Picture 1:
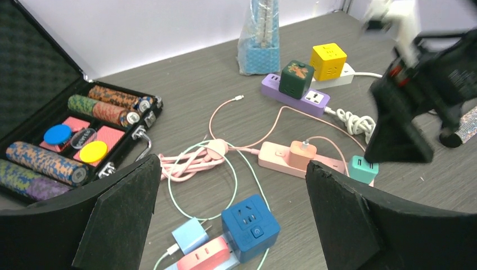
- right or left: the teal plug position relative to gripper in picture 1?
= right
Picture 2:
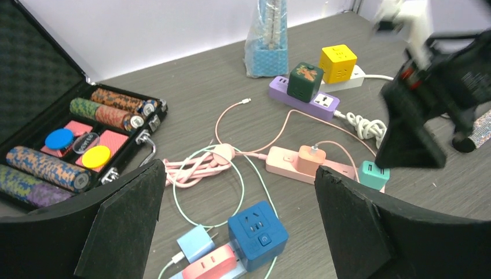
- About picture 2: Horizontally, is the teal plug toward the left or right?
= right
